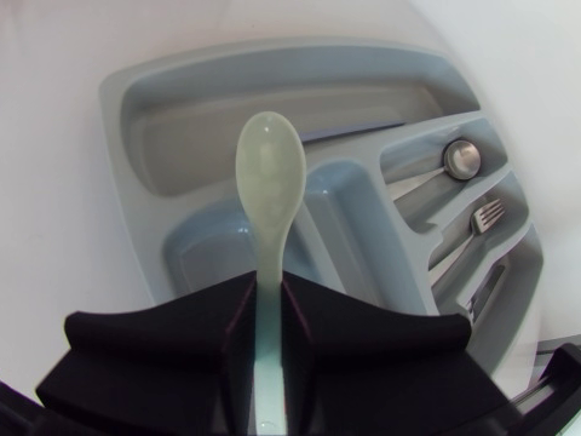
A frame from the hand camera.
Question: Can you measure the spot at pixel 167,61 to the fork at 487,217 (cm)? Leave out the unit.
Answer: 32.9

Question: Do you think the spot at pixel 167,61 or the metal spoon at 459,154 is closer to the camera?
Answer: spot at pixel 167,61

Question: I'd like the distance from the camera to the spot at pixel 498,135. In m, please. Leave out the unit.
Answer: 0.236

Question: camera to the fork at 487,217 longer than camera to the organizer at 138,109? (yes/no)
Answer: yes

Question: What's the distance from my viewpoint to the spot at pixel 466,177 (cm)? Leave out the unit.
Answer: 25.0

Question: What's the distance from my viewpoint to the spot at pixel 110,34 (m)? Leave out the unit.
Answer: 0.149

